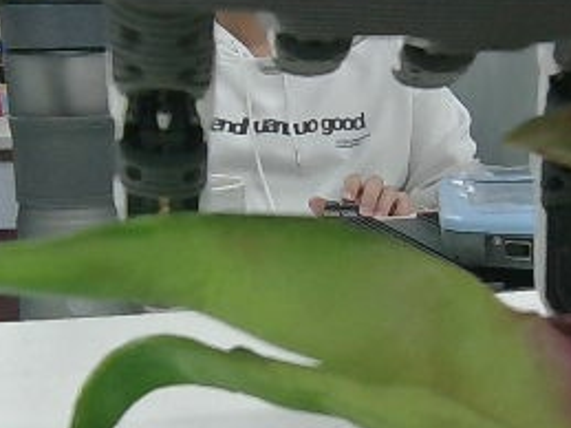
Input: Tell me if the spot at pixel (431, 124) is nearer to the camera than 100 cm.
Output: No
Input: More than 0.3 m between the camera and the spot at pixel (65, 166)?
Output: Yes
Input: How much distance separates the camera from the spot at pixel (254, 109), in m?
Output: The depth is 1.374 m.
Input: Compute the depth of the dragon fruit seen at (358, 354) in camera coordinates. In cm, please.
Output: Depth: 14.2 cm.
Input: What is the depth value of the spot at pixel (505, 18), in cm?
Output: Roughly 9.9 cm from the viewpoint.
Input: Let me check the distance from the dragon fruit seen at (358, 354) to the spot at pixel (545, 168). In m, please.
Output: Close to 0.056 m.
